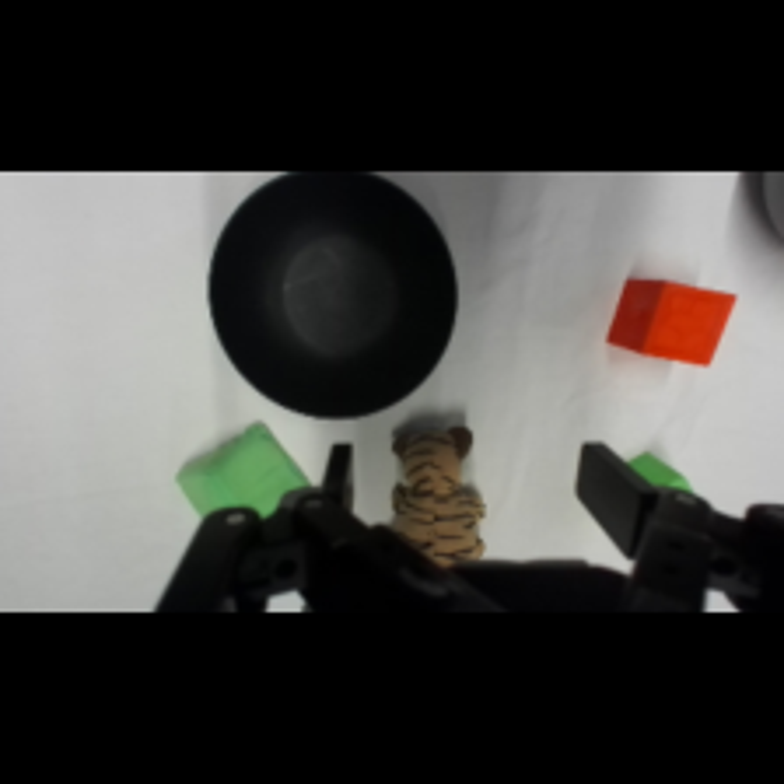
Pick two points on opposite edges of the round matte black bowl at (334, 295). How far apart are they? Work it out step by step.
Actual size: about 17.6 cm
Edges: (211, 297), (456, 297)
Size in the image = 456 - 211 = 245 px
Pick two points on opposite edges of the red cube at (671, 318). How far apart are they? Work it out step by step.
Actual size: about 5.1 cm
Edges: (664, 354), (678, 286)
Size in the image = sqrt((678 - 664)^2 + (354 - 286)^2) = 69 px
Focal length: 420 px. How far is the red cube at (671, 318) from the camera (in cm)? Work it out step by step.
Depth = focal length * actual size / size in the image = 420 * 5.1 / 69 = 31.0 cm
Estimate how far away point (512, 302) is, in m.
0.36
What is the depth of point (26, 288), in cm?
35.6
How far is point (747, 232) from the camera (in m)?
0.35
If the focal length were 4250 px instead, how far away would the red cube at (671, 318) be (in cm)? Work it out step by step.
Depth = focal length * actual size / size in the image = 4250 * 5.1 / 69 = 314.1 cm
